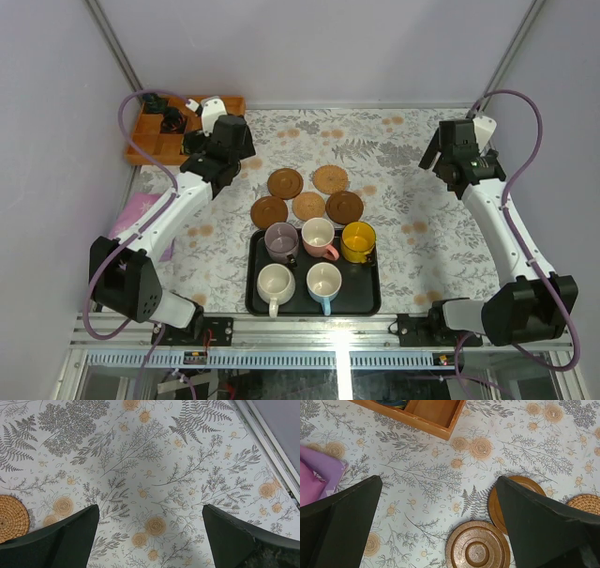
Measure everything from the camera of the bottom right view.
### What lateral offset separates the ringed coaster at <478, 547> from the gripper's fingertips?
0.064 metres to the right or so.

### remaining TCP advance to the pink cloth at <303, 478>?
Roughly 0.084 metres.

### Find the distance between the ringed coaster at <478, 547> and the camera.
I'd say 0.328 metres.

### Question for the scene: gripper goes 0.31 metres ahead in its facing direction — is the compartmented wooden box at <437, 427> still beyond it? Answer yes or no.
No.

